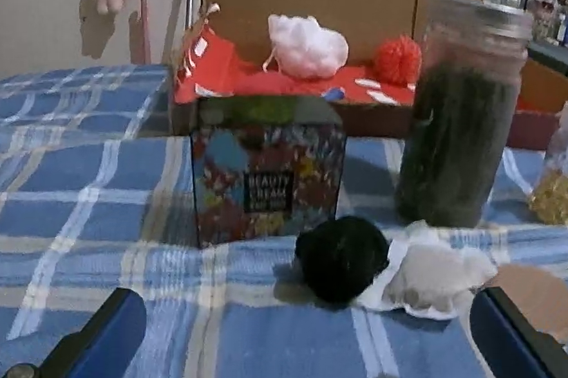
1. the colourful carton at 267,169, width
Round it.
7 cm
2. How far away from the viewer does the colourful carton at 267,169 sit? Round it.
17 cm
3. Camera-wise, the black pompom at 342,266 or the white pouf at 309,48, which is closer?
the black pompom
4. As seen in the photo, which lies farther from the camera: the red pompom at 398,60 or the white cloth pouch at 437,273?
the red pompom
